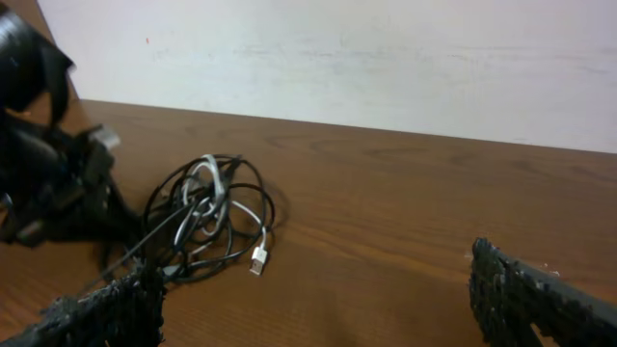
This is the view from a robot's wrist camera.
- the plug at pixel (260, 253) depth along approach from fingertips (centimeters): 20
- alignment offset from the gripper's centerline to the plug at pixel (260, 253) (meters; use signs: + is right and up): (-0.05, -0.15)
